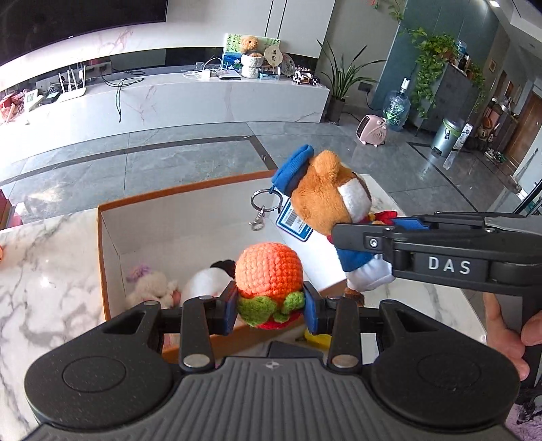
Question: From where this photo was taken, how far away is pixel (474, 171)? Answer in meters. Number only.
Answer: 2.30

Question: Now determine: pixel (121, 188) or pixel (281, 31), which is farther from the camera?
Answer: pixel (281, 31)

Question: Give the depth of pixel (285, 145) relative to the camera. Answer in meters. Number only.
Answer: 1.54

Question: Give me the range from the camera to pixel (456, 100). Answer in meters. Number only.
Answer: 2.12

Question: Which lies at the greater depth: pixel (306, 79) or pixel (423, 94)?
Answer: pixel (423, 94)

